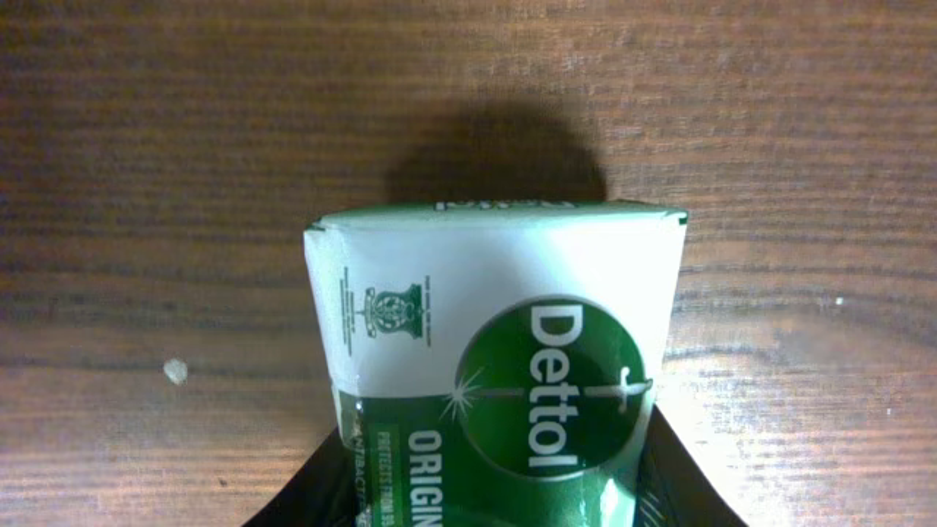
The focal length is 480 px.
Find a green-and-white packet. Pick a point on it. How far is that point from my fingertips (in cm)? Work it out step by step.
Where the fingertips would meet: pixel (463, 436), depth ≈ 9.5 cm
Green-and-white packet: pixel (495, 300), depth ≈ 6.7 cm
Ahead = object depth - fingertip depth = 6.7 - 9.5 = -2.8 cm
Right of the fingertips ≈ 0.5 cm
Down from the fingertips ≈ -2.9 cm
Total distance = √(ahead² + right² + down²) = √((-2.8)² + 0.5² + (-2.9)²) = 4.1 cm
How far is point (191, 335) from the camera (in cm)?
9.7
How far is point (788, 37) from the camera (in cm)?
9.0
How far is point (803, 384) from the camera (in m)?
0.104
